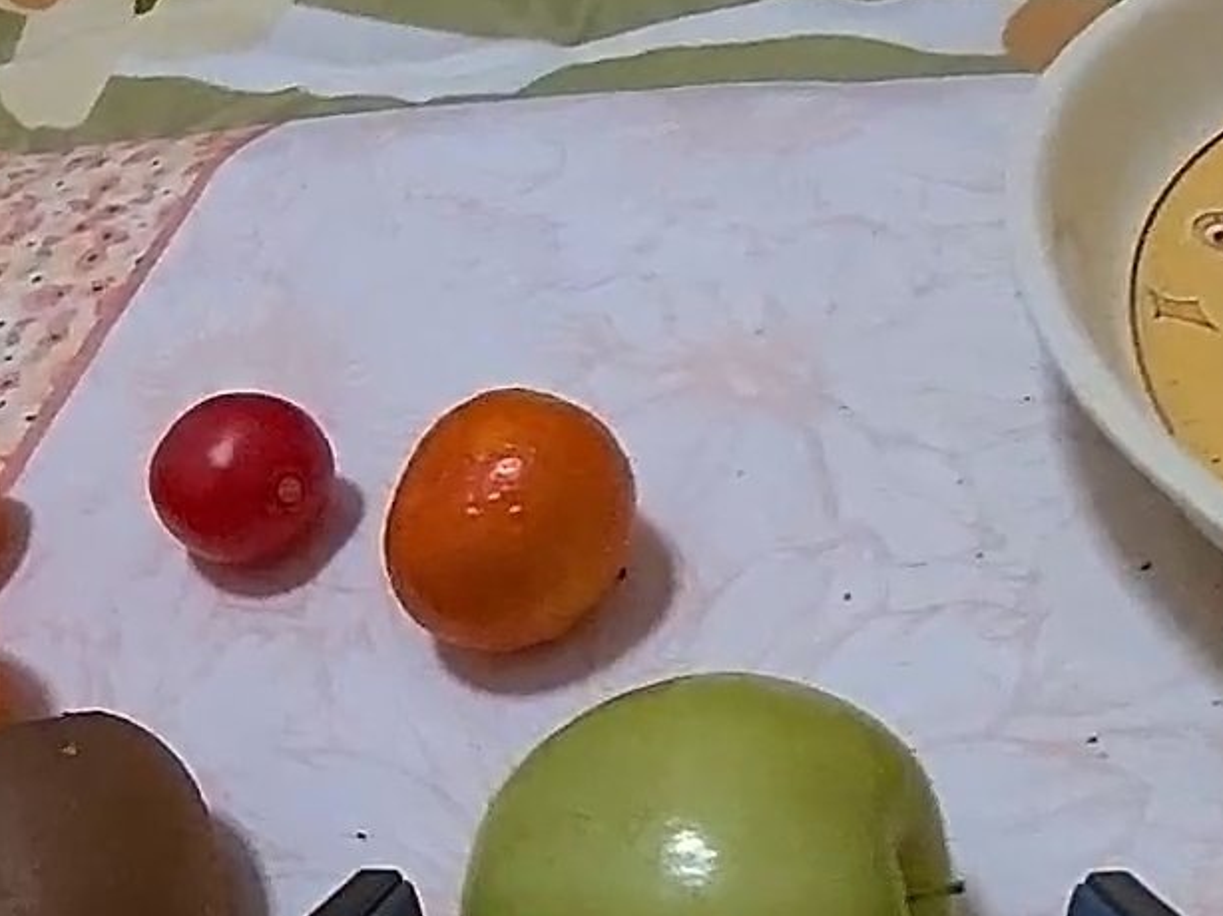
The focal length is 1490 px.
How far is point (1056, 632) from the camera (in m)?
0.21
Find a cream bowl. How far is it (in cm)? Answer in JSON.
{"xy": [1192, 54], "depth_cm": 26.3}
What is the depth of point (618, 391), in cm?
26.5
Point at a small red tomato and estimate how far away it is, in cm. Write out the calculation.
Pixel: (240, 478)
Edge pixels: (180, 541), (307, 414)
Size in the image = sqrt((307 - 180)^2 + (541 - 414)^2) = 180 px
Actual size ≈ 3.1 cm
Distance = focal length * actual size / size in the image = 1490 * 3.1 / 180 = 25.7 cm
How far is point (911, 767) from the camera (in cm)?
15.6
